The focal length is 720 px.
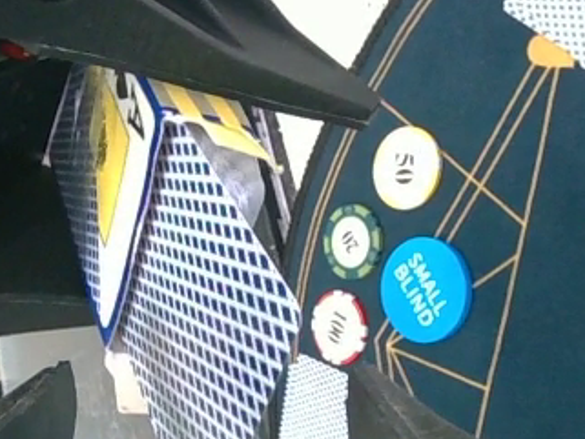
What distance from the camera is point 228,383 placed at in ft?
0.400

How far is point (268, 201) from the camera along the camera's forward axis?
0.452 m

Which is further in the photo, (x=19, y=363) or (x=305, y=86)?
(x=19, y=363)

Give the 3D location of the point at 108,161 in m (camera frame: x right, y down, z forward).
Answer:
(-0.042, -0.013, 0.163)

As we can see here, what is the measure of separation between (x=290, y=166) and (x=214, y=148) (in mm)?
309

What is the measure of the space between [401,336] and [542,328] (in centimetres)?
7.5

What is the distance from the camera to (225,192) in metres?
0.119

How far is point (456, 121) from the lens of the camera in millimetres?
341

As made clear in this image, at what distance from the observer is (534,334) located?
0.306 meters

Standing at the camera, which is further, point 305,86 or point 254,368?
point 305,86

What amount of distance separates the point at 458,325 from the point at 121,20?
0.242 m

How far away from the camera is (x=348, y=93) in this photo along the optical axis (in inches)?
6.47

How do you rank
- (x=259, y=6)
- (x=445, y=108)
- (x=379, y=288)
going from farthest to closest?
1. (x=379, y=288)
2. (x=445, y=108)
3. (x=259, y=6)

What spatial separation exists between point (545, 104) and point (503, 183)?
1.43 inches

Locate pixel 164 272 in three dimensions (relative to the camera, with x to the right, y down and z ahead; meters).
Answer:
(-0.026, 0.011, 0.141)

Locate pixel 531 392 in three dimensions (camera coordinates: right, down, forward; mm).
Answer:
(101, 74, 306)

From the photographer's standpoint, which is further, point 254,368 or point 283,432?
point 283,432

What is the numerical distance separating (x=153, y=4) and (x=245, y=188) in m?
0.040

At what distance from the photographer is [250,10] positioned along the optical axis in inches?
6.69

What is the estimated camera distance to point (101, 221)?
16.8 cm

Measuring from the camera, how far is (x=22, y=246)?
0.180 m

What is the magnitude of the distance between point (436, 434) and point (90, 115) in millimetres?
119

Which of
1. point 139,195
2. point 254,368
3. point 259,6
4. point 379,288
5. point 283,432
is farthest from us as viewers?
point 283,432
